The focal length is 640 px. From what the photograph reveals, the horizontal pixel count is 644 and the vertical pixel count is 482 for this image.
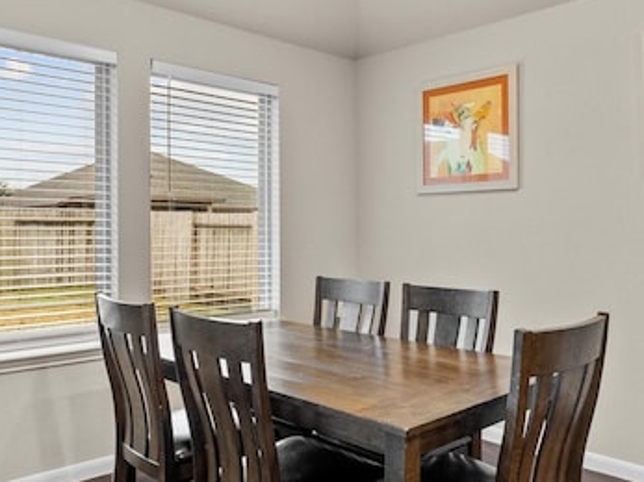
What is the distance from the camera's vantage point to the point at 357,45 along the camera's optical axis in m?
4.20

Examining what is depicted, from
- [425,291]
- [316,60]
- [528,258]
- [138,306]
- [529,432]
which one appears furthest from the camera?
[316,60]

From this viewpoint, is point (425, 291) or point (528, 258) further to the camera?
point (528, 258)

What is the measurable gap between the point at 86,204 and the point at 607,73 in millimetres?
2642

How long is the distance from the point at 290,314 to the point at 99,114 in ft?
5.35

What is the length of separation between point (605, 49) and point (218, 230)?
88.6 inches

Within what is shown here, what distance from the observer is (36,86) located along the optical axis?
3.03 meters

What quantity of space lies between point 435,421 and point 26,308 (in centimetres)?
220

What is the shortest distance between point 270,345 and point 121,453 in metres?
0.68

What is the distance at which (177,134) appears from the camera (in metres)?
3.51

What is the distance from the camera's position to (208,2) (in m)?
3.38

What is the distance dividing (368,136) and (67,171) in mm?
1985

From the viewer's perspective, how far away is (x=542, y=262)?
3.42 meters

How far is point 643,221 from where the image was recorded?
3049mm

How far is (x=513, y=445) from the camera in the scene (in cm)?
151

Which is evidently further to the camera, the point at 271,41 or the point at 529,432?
the point at 271,41

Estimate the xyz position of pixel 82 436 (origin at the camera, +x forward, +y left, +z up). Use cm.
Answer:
(309, 115, -94)

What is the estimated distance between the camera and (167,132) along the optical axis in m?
3.46

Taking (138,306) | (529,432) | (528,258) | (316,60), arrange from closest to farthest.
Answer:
(529,432)
(138,306)
(528,258)
(316,60)

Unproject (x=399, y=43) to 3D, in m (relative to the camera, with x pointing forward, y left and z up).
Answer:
(4.05, -0.49, 1.24)

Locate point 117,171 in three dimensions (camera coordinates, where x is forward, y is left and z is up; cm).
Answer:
(319, 102, 35)

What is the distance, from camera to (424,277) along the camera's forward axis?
397 centimetres

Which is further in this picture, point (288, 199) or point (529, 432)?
point (288, 199)
